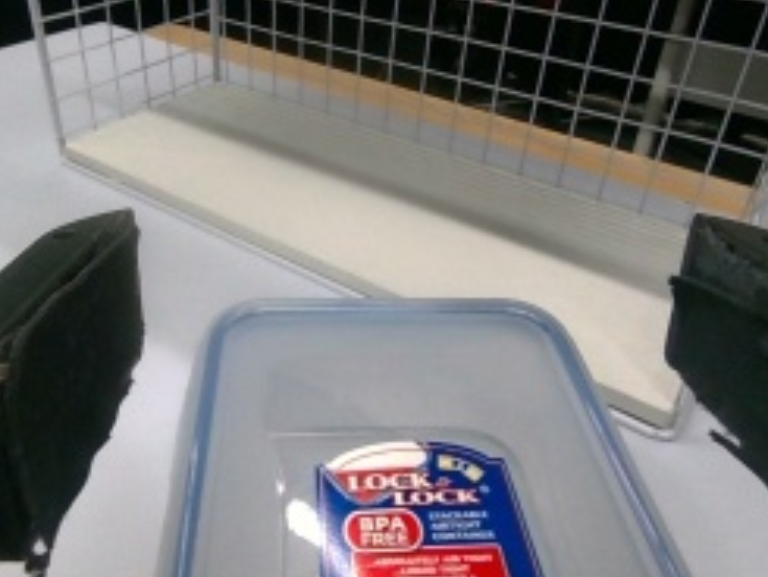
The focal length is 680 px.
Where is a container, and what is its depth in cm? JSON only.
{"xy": [427, 456], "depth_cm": 18.6}
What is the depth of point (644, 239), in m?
0.39
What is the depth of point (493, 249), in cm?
37.3
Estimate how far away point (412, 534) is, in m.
0.17
